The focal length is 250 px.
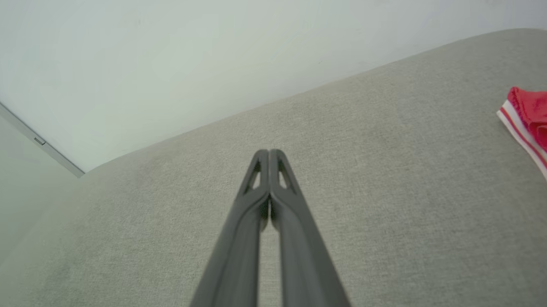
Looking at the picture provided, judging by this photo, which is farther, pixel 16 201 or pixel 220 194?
pixel 16 201

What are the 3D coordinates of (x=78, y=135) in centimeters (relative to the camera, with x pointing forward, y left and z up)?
(87.9, 72.1, 6.5)

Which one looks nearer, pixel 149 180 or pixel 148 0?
pixel 149 180

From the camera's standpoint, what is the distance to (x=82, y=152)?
93.8cm

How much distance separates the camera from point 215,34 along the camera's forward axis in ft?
1.961

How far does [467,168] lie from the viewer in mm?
229

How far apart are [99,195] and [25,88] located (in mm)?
618

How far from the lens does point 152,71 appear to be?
2.227 feet

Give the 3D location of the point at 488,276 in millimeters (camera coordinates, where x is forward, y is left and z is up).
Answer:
(172, -149, -86)

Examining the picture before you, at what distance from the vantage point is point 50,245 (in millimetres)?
432

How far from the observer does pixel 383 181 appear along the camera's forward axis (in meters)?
0.252

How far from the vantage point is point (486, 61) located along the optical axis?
12.88 inches

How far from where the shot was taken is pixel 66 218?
48.6 cm

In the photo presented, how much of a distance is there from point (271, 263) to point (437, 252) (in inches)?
5.42

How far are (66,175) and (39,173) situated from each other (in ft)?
0.308

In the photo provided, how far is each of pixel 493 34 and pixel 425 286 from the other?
0.432 metres

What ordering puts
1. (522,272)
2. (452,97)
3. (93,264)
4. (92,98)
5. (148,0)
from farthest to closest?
(92,98) > (148,0) > (93,264) > (452,97) > (522,272)

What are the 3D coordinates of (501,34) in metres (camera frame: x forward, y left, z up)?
(0.378, -0.361, 0.189)

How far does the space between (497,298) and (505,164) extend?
0.117m

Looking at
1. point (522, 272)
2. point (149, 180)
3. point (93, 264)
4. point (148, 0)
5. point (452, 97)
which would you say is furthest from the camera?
point (148, 0)

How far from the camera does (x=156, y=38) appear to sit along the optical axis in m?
0.617

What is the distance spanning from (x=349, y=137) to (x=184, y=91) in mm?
556

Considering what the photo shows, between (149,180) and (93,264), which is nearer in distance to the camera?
(93,264)
